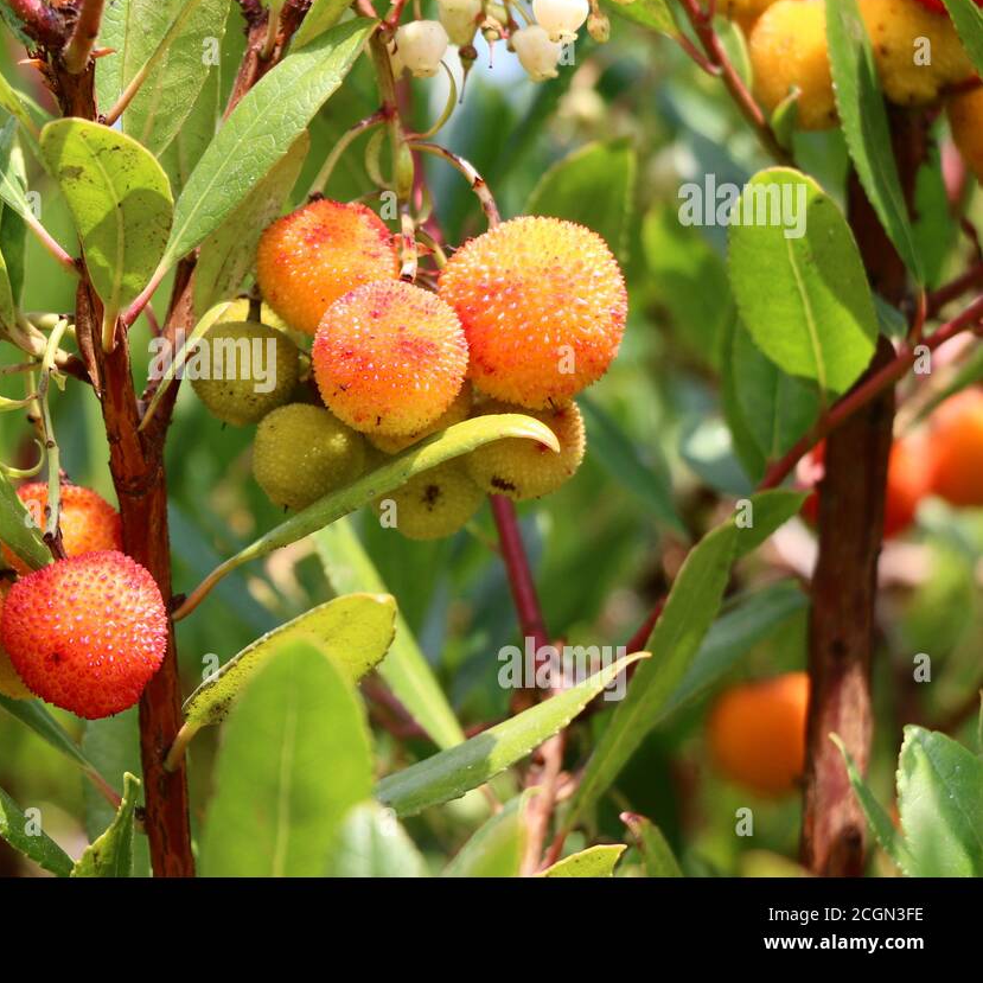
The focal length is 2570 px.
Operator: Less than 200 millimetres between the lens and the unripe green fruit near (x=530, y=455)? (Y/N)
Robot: N
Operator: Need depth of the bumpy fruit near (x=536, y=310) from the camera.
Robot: 12.2 inches
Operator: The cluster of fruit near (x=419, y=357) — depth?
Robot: 11.9 inches
